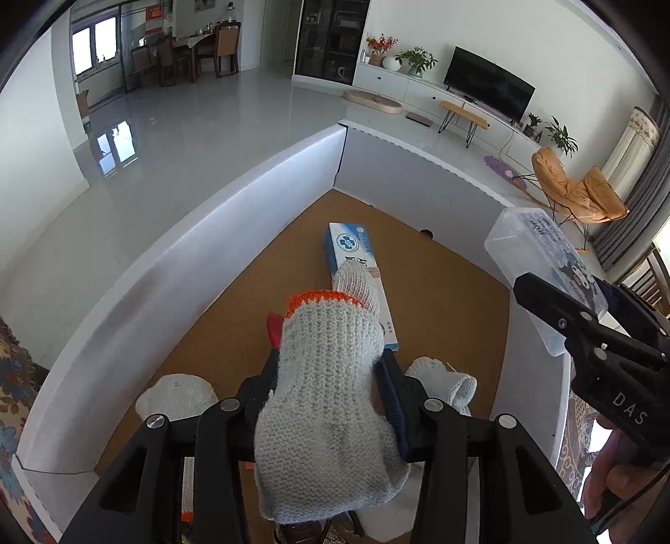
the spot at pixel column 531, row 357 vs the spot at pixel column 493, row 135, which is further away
the spot at pixel column 493, row 135

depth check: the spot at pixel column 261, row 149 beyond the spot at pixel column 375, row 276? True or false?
true

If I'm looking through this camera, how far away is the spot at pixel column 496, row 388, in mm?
about 222mm

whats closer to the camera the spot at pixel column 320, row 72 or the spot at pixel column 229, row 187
the spot at pixel column 229, row 187

